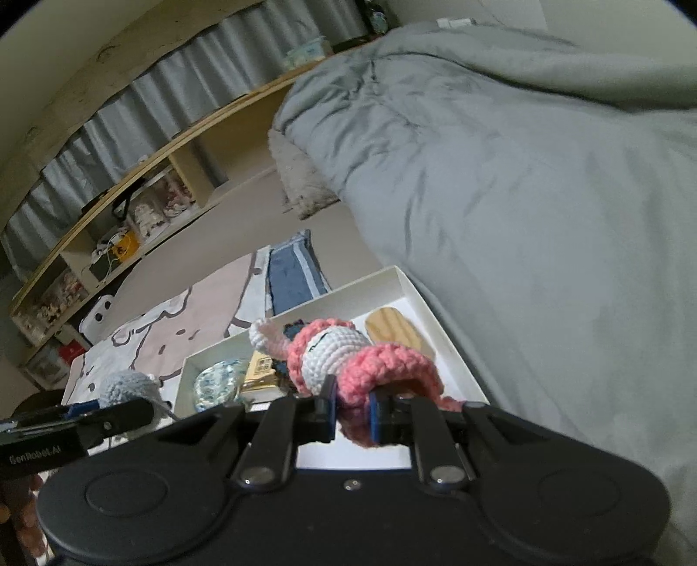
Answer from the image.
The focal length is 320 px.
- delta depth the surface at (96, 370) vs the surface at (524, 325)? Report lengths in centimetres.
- Approx. 40.3 centimetres.
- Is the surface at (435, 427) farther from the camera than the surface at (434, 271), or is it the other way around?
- The surface at (434, 271).
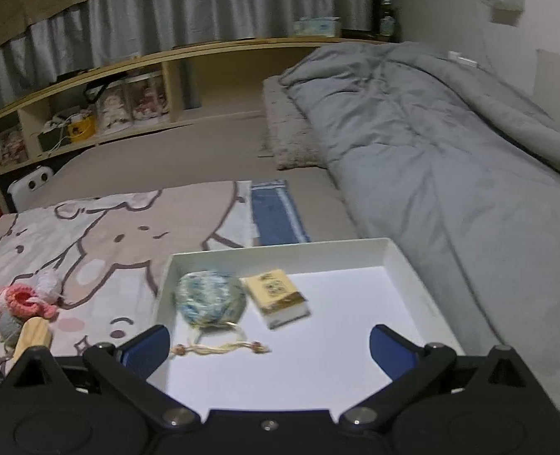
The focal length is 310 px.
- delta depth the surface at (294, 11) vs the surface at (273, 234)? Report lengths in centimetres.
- Approx. 66.0 centimetres.
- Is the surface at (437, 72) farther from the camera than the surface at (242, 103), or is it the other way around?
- The surface at (242, 103).
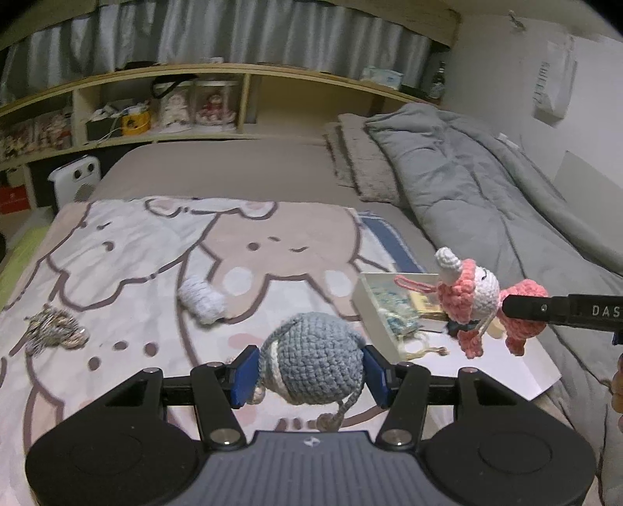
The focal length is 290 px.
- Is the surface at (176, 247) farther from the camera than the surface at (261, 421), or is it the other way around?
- The surface at (176, 247).
